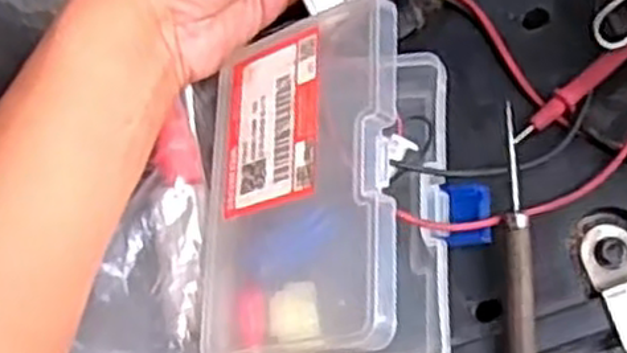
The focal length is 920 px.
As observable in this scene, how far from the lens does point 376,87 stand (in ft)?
1.097

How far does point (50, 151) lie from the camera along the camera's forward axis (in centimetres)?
32.4

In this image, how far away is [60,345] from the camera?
12.56 inches

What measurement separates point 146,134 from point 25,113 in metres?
0.052

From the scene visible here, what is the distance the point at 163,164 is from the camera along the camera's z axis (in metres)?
0.386

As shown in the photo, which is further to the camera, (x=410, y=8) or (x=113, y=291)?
(x=410, y=8)

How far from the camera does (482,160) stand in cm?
39.6

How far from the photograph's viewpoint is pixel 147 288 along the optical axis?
380 millimetres

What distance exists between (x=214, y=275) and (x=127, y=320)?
0.134 ft

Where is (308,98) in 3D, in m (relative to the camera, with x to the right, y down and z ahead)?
(-0.002, -0.030, 0.357)

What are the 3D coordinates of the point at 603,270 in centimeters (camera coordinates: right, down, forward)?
(12.2, 3.9, 38.5)

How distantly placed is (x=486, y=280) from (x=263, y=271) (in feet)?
0.307

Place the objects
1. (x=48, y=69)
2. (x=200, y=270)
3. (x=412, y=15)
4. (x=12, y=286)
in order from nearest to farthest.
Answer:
(x=12, y=286), (x=48, y=69), (x=200, y=270), (x=412, y=15)

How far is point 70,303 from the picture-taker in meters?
0.323

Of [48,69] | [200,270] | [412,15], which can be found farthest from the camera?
[412,15]

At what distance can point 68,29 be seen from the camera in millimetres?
348

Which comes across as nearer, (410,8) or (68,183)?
(68,183)

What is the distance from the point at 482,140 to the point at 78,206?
0.568 ft

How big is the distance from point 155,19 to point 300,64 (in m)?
0.059

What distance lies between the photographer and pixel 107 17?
0.353 m

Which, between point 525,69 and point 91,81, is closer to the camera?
point 91,81

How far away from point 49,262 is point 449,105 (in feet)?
0.610

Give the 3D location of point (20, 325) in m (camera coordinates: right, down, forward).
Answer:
(-0.094, 0.048, 0.297)
